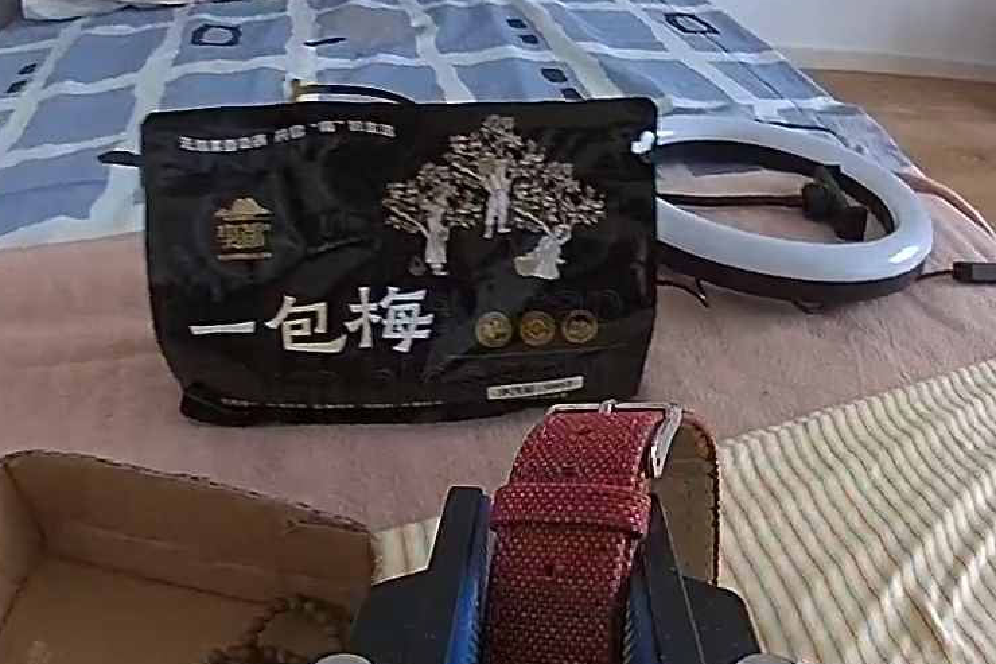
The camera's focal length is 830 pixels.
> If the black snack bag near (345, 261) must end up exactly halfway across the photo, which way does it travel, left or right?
right
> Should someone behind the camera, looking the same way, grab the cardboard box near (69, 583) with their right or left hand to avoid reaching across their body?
left
